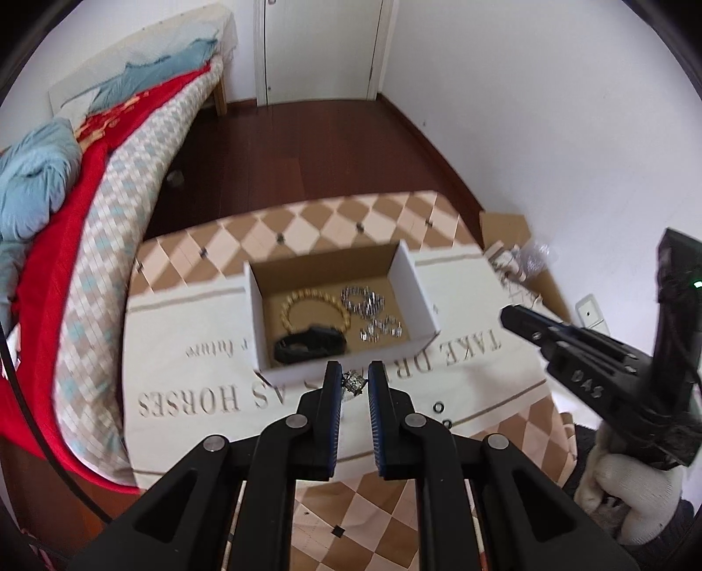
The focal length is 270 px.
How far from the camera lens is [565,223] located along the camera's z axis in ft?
2.13

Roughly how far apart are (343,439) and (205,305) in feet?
0.78

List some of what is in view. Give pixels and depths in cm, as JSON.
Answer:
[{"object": "box", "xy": [421, 290], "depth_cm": 27.6}, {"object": "counter", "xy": [189, 413], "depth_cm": 24.9}]

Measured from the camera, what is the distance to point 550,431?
271 millimetres

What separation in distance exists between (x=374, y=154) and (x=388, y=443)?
1.48 m

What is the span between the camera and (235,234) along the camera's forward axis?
1.232 ft

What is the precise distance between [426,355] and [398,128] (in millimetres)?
1711

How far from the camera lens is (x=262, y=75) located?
53.50 inches

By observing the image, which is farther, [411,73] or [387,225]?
[411,73]

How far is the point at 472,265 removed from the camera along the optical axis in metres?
0.40

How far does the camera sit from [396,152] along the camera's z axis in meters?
1.34

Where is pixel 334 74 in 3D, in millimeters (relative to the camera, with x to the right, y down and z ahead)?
(-134, -1670, 1506)

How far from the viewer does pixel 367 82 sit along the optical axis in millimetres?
1611

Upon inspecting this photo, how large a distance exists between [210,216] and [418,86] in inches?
54.81

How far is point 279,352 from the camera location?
9.92 inches

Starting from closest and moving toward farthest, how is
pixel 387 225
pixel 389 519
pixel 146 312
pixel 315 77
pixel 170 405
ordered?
1. pixel 389 519
2. pixel 170 405
3. pixel 146 312
4. pixel 387 225
5. pixel 315 77

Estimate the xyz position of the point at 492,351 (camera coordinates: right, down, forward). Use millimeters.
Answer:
(189, 73, 326)

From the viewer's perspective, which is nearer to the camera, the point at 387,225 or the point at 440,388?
the point at 440,388
